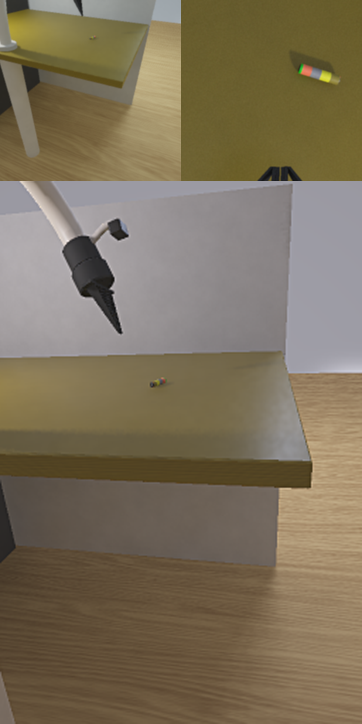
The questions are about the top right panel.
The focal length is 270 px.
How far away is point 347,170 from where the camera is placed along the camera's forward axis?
0.271 m

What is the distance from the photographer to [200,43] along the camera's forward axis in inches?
11.13

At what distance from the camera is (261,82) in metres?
0.281

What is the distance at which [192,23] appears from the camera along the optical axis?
28.7cm

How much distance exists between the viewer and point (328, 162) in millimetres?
271

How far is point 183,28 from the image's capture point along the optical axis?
0.933 ft
